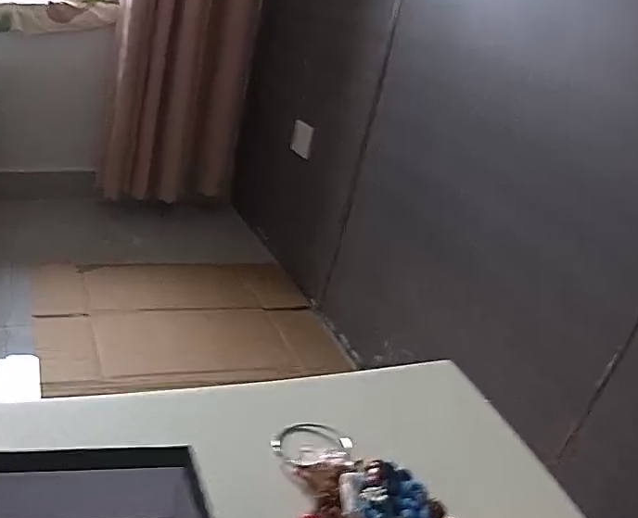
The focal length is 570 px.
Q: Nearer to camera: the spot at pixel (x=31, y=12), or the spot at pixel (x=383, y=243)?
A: the spot at pixel (x=383, y=243)
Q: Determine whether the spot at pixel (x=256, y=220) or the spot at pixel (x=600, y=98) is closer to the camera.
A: the spot at pixel (x=600, y=98)
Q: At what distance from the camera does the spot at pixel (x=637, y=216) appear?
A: 2.3 feet
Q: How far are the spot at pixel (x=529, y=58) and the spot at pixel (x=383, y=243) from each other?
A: 1.7 feet
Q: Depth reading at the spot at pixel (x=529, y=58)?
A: 2.8 feet
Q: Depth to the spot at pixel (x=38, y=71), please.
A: 4.9 feet
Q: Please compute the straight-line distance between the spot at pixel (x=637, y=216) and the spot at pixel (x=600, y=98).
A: 0.6 feet
